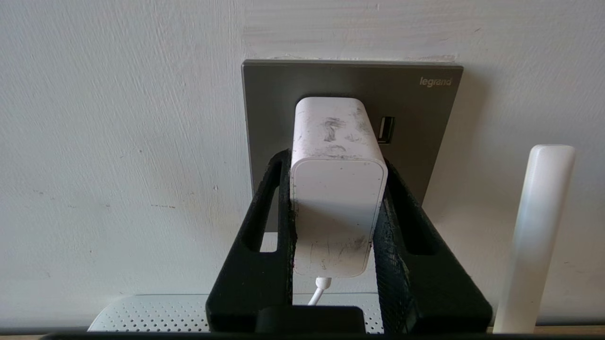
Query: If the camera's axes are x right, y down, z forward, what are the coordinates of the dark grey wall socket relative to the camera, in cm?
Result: (4.4, -3.5, 13.0)
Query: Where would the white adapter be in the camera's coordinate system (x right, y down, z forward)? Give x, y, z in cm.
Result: (1.2, -0.1, 9.5)
